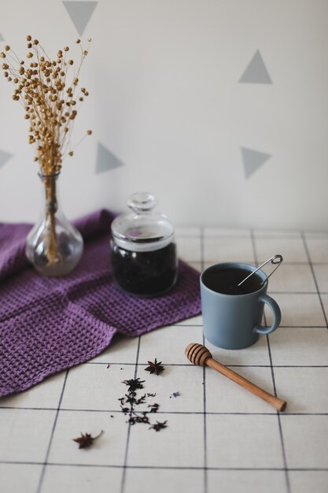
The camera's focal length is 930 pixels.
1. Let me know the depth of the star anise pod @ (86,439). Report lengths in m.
Close to 1.063 m.
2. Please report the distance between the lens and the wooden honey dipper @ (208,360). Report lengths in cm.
115.5 cm.
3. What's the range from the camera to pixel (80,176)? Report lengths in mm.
1424 mm or so.
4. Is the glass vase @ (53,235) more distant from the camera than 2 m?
No.
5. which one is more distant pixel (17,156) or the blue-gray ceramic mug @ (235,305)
Pixel (17,156) is more distant.
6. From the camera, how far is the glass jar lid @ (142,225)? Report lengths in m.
1.297 m or so.
